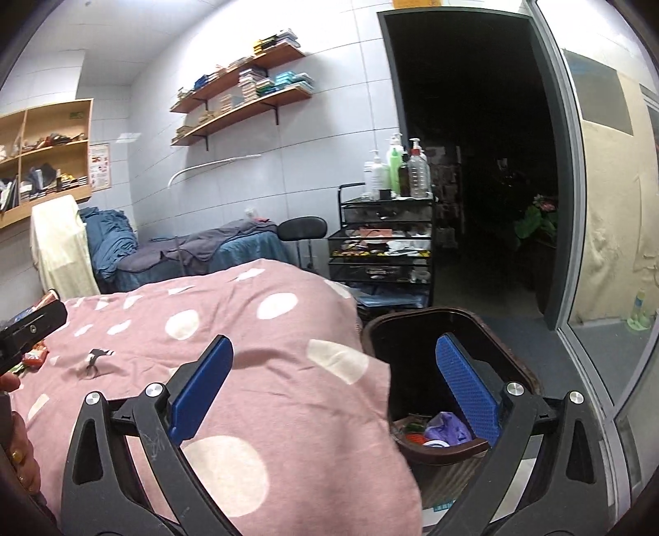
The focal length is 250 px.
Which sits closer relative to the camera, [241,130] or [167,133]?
[241,130]

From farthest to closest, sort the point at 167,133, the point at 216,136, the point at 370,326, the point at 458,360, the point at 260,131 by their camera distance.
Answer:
the point at 167,133
the point at 216,136
the point at 260,131
the point at 370,326
the point at 458,360

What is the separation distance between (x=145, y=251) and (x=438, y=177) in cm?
326.7

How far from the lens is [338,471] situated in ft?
0.464

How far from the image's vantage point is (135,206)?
2.318 m

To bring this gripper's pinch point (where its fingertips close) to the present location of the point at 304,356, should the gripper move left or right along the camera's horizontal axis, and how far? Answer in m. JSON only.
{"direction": "left", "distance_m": 0.032}

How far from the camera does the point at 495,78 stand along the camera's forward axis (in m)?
1.452

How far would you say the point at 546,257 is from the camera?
1.385 m

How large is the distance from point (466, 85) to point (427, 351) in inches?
90.93

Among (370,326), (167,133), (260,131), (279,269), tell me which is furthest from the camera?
(167,133)

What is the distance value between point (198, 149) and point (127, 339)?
6.119ft

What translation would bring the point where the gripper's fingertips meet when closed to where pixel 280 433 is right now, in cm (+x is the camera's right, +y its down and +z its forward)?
(-4.2, 9.2, 3.1)

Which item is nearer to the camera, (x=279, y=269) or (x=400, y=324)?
(x=400, y=324)

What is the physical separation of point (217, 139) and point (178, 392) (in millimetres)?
1993

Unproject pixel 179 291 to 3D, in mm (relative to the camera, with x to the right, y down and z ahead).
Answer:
(-368, 59, 520)

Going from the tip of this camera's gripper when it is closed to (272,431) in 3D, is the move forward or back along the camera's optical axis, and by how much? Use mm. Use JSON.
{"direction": "forward", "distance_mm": 33}

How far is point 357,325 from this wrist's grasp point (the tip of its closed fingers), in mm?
334

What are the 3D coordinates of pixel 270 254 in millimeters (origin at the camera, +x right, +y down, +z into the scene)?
(-346, -64, 1354)

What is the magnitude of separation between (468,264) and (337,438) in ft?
9.207

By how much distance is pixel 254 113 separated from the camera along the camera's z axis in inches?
54.19

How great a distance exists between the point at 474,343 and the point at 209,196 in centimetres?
198.3

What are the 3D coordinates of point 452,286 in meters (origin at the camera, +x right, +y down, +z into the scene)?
(1.053, 0.183, 2.096)

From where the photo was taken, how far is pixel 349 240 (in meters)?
0.872

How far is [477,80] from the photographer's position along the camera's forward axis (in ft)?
4.980

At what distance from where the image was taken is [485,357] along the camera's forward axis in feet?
1.116

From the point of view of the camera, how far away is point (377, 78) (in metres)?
1.088

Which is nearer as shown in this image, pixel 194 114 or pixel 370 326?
pixel 370 326
